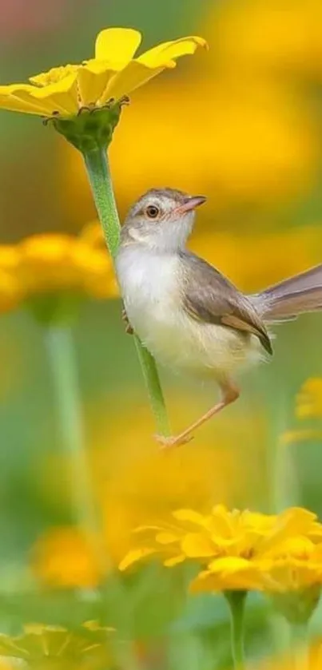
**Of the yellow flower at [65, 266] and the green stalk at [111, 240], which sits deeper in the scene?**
yellow flower

